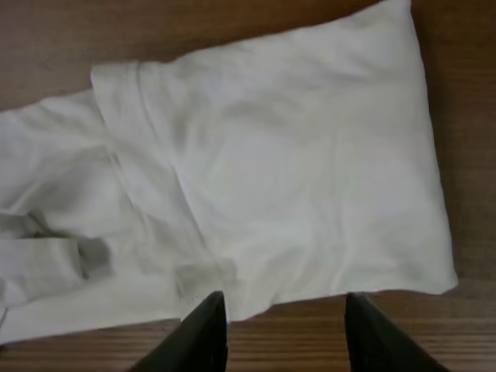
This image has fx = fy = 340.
required lateral move for the white cloth at (242,184)	left
fingertips to the white cloth at (242,184) along approach axis	4.7 inches
